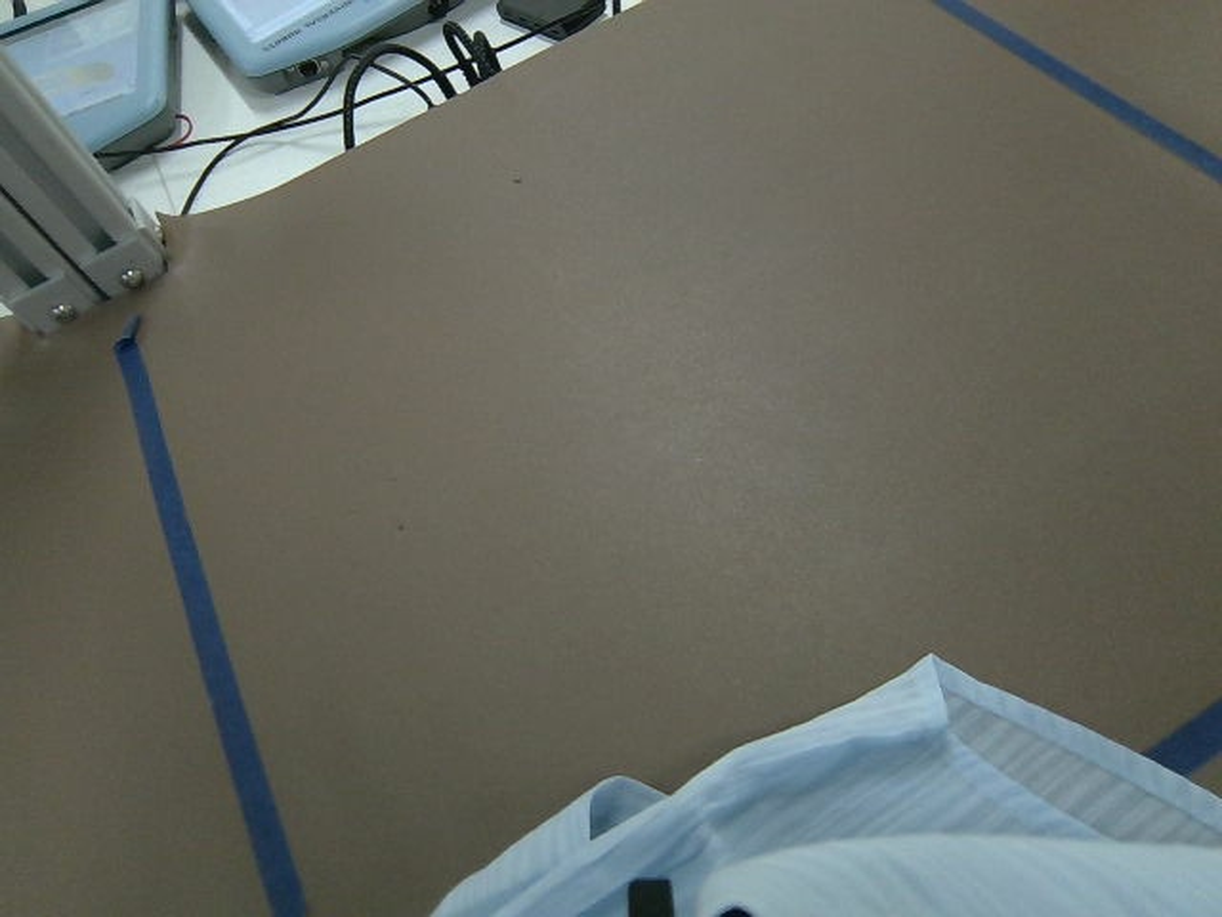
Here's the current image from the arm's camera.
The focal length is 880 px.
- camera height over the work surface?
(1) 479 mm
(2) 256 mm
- (2) 256 mm
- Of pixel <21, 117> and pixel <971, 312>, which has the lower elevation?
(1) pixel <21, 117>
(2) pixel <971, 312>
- (2) pixel <971, 312>
